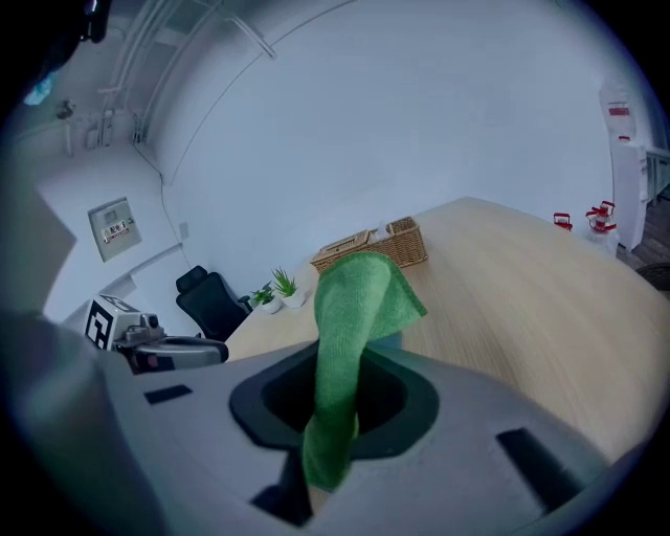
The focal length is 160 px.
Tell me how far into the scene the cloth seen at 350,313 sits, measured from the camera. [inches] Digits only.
3.5
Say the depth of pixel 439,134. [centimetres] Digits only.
56.5
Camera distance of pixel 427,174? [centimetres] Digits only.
67.6
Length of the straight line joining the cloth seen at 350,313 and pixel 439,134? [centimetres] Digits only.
95.7
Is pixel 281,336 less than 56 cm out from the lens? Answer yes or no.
yes
